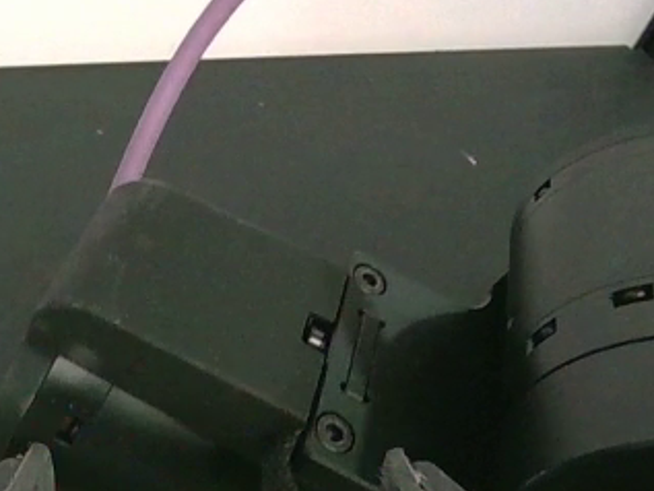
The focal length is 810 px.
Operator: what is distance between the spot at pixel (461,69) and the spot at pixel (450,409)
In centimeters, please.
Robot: 66.3 cm.
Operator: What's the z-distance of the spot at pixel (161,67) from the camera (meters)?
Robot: 0.654 m.
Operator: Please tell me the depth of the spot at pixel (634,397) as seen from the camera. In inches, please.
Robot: 4.3 in.
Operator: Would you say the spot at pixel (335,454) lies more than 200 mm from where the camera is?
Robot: No.
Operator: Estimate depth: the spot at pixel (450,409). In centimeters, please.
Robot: 15.3 cm.
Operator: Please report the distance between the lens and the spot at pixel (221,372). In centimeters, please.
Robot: 13.2 cm.
